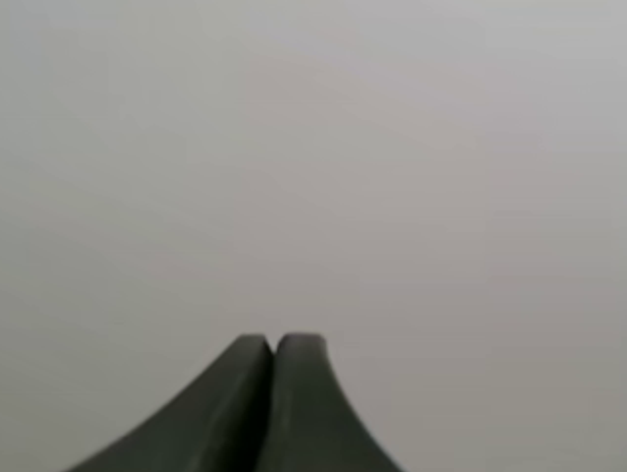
Tell me the distance between the camera and point [574, 254].
411 mm

Tell me the distance between the camera and point [228, 105].
408 mm

Tell me the distance between the camera and point [59, 388].
420 mm

Tell me the distance between the camera and point [83, 197].
415 mm

Tell me the distance between the camera and point [291, 158].
413 mm

Tell me the distance between the camera and point [26, 443].
422 mm

What is the distance between point [26, 443] and point [59, 388], measured point to point?
34 mm

Distance of point [574, 254] relative to point [83, 197]?
267 mm

